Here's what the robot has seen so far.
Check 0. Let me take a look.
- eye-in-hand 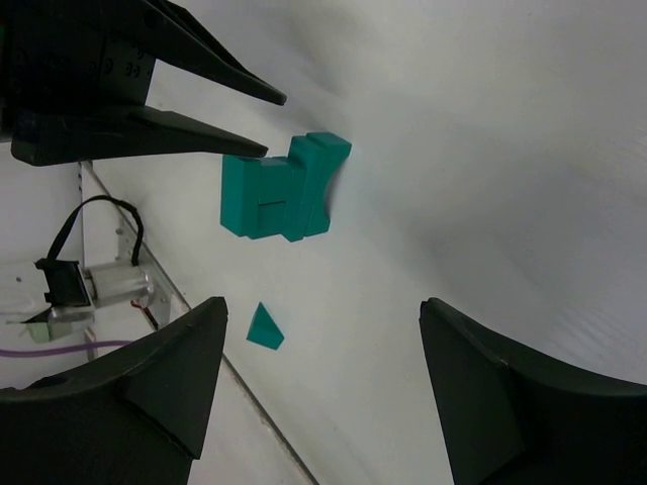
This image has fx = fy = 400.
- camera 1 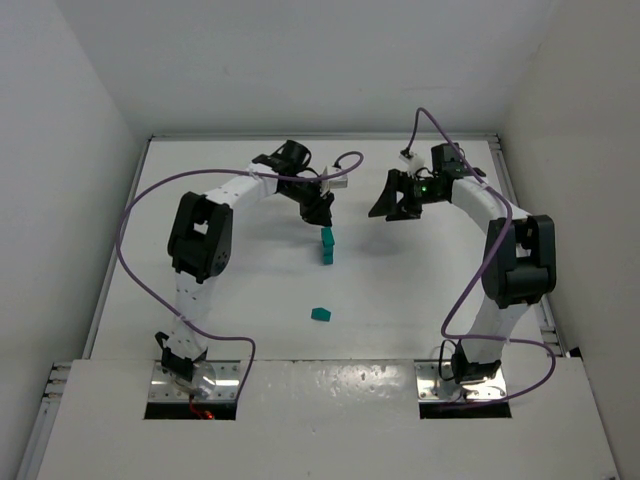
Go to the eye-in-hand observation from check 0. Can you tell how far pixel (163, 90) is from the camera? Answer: 48.2 cm.
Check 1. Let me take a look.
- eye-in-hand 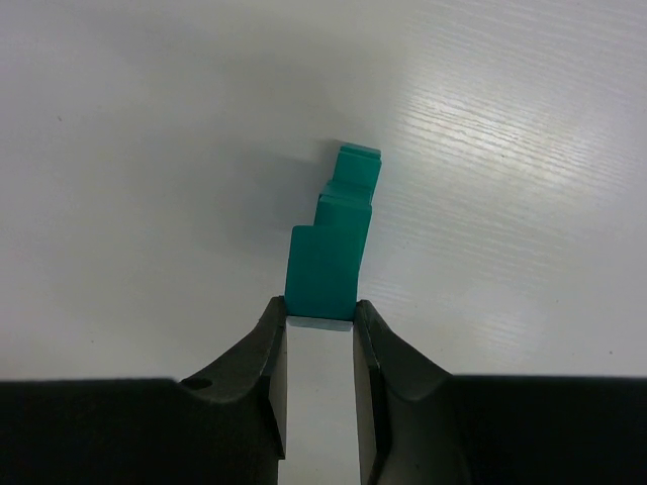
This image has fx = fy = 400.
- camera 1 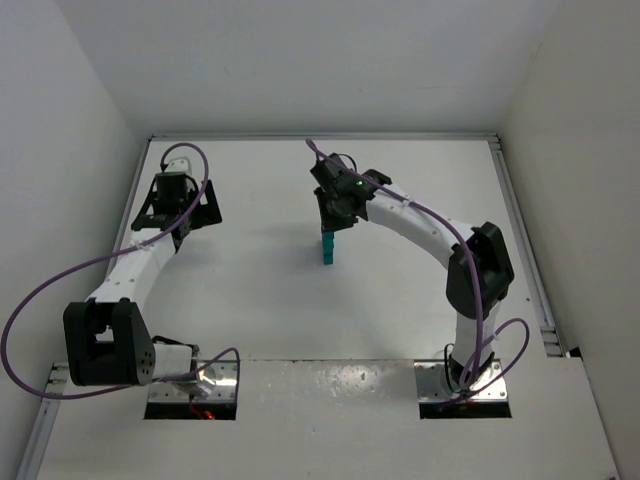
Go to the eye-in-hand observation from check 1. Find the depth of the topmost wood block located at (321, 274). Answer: Around 14.4 cm.
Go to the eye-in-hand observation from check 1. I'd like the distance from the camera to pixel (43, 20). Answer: 25.2 cm, roughly.
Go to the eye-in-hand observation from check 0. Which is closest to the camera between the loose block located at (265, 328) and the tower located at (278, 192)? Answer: The tower, it seems.
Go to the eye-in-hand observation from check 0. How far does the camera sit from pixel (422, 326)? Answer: I'd estimate 15.0 cm.
